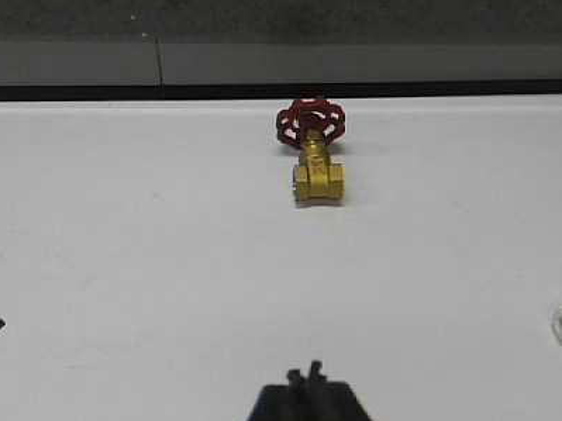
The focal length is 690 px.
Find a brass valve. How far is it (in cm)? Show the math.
Position in the image: (310, 123)
Edge pixels: (311, 100), (311, 204)
Size in pixels = 204 - 100 = 104 px
Actual size: about 7.5 cm
Depth = focal length * actual size / size in pixels = 690 * 7.5 / 104 = 49.8 cm
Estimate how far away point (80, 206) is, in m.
0.48
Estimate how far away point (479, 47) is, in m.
0.56
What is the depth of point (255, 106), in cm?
56.8
